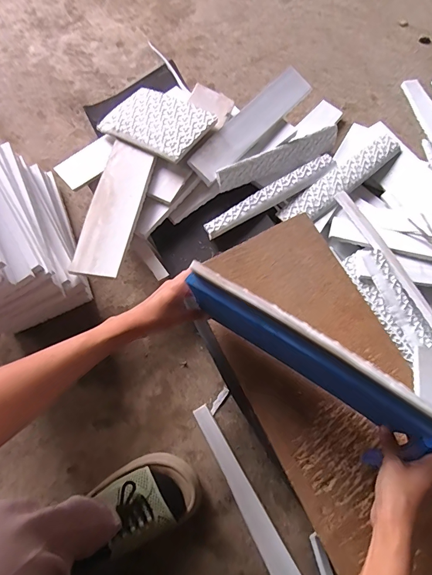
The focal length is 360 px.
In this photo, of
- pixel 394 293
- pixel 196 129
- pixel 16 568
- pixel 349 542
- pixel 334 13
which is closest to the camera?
pixel 16 568

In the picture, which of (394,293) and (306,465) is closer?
(306,465)

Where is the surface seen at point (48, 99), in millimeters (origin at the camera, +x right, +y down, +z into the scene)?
(-371, -418, 807)

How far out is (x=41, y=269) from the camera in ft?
1.586

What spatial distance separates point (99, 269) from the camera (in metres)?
0.548

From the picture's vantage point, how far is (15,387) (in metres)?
0.343

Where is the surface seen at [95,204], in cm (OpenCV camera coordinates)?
(-19.3, -13.4, 58.3)

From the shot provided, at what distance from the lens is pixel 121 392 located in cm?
59.8

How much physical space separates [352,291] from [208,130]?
1.164ft

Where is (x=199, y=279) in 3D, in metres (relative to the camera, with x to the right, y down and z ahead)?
(-0.018, -0.009, 0.397)

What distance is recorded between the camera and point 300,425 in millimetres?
498

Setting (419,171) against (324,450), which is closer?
(324,450)

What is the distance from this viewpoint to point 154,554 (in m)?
0.519

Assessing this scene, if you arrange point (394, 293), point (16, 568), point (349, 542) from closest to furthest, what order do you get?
1. point (16, 568)
2. point (349, 542)
3. point (394, 293)

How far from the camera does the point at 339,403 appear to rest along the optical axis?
502mm

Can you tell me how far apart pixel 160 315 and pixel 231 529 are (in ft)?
1.122

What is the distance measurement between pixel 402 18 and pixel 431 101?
0.248 m

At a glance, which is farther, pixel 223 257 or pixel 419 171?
pixel 419 171

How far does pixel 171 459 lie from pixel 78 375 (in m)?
0.226

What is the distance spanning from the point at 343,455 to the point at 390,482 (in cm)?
11.0

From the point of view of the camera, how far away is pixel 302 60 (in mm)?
804

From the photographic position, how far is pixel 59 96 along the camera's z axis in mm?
810

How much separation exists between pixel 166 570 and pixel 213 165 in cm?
61.9
